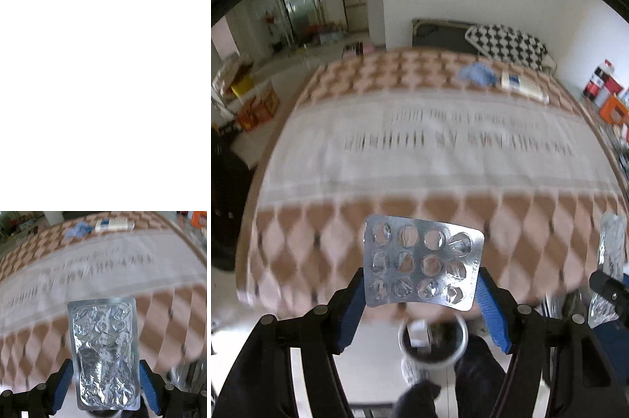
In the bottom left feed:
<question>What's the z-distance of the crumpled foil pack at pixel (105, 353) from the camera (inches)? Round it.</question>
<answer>5 inches.</answer>
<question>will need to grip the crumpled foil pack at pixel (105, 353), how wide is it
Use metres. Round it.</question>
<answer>0.07 metres</answer>
